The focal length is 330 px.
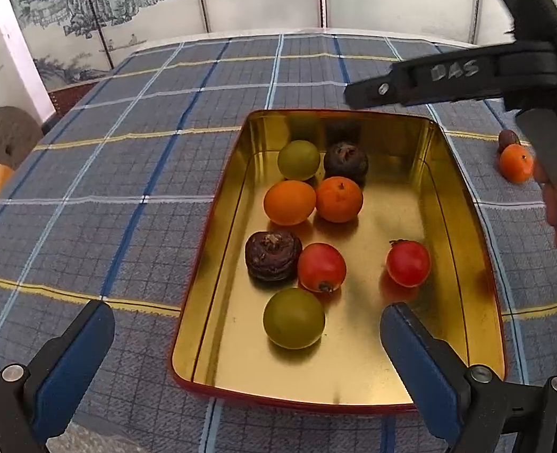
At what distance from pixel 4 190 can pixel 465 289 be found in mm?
516

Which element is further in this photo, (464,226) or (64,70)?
(64,70)

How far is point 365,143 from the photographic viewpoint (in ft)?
0.978

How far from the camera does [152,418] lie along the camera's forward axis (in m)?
0.168

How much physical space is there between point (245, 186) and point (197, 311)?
0.422 ft

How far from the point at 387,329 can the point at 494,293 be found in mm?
101

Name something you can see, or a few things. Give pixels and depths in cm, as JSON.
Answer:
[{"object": "dark wrinkled fruit", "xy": [346, 163], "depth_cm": 27.2}, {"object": "gold tray", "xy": [465, 232], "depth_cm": 20.7}, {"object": "green fruit", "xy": [294, 318], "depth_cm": 18.0}, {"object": "round stone", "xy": [0, 139], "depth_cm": 107.9}]

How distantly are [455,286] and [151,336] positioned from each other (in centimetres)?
21.9

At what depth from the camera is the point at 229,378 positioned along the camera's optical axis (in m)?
0.187

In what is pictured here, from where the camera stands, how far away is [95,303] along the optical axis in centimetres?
9.0

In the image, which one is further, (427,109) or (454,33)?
(454,33)

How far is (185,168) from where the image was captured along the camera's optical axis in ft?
1.039

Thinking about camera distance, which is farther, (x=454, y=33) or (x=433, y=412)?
(x=454, y=33)

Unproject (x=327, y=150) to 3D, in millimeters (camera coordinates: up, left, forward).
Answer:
(73, -48, 309)

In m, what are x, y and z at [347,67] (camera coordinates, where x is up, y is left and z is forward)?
(0.239, -0.111, 0.451)

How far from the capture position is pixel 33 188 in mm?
318

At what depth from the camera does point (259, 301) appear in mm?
221

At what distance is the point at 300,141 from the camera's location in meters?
0.277
